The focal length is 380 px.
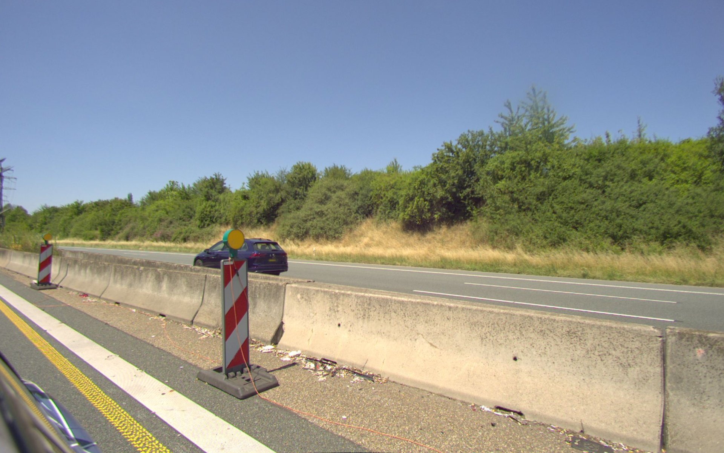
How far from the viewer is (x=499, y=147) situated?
29.1 meters

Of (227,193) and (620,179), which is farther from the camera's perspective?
(227,193)

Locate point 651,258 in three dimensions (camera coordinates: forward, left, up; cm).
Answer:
(1756, -1377, -150)

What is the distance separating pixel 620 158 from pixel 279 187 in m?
34.0

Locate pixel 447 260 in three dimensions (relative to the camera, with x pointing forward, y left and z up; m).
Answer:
(22.42, -5.40, -2.04)

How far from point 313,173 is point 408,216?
58.2ft

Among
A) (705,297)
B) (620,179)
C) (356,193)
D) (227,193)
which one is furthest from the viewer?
(227,193)

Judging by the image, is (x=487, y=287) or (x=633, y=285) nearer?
(x=487, y=287)

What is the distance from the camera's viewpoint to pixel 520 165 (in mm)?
26611

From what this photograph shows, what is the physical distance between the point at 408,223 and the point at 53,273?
2397cm

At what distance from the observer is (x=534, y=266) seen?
19.3 m

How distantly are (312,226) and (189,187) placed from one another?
39975 millimetres

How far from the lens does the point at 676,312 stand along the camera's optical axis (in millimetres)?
8421

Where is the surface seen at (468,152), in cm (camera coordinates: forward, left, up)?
(2859, -850, 538)

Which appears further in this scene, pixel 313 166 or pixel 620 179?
pixel 313 166

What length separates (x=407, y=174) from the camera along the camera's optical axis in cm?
3299

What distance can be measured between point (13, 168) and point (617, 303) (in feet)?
112

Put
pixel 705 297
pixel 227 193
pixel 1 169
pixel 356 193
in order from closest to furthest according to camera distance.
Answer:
pixel 705 297, pixel 1 169, pixel 356 193, pixel 227 193

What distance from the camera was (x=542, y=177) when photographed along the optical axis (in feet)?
83.3

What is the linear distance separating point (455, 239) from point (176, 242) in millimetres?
41553

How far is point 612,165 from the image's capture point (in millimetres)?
22381

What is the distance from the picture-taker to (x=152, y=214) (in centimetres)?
6413

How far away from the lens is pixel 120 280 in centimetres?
824
